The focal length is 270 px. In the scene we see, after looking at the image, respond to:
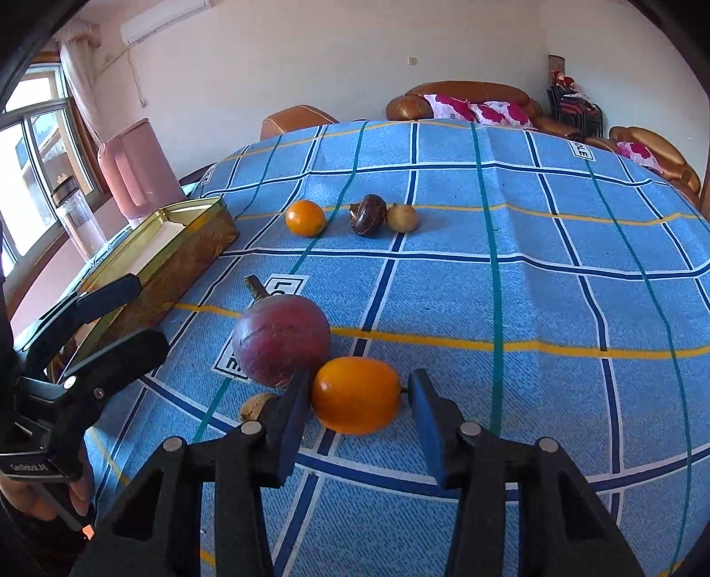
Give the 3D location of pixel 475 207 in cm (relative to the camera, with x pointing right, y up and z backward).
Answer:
(11.6, 9.6, -23.8)

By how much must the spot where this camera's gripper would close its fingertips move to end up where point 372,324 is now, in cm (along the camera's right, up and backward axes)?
(0.7, 2.5, -3.8)

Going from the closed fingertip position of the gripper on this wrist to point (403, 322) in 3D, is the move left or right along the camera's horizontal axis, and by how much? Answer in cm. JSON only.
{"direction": "right", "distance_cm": 2.7}

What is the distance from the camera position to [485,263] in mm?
185

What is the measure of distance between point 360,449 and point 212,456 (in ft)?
0.23

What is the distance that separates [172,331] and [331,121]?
1.30m

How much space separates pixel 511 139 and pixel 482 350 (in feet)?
0.96

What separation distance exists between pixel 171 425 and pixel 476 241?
0.871 ft

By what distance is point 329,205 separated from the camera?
0.953 feet

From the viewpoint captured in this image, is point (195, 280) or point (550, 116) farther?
point (550, 116)

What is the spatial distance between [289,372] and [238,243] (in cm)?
21.9

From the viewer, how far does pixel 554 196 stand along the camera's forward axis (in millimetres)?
217

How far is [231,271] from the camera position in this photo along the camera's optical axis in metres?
0.24

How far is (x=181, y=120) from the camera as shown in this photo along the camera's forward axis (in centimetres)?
158.4

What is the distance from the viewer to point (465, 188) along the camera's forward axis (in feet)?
0.85

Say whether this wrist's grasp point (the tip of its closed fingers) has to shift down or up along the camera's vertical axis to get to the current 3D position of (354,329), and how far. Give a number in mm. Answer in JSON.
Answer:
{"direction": "up", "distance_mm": 22}

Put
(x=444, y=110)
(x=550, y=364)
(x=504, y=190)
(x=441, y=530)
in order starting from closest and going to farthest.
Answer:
(x=441, y=530) → (x=550, y=364) → (x=504, y=190) → (x=444, y=110)

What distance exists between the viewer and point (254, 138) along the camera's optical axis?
1.99m

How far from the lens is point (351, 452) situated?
11.6 centimetres

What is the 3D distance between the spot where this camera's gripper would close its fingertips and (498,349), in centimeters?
7.9

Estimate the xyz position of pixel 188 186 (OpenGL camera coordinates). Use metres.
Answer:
(-0.442, 0.310, -0.560)

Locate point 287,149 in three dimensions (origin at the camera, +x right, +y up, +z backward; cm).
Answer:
(-11.2, 24.9, -37.4)

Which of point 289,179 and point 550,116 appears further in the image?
point 550,116

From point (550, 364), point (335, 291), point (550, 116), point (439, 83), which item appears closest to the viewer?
point (550, 364)

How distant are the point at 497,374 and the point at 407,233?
0.479ft

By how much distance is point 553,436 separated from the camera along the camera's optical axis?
0.10 m

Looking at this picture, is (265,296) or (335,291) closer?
(265,296)
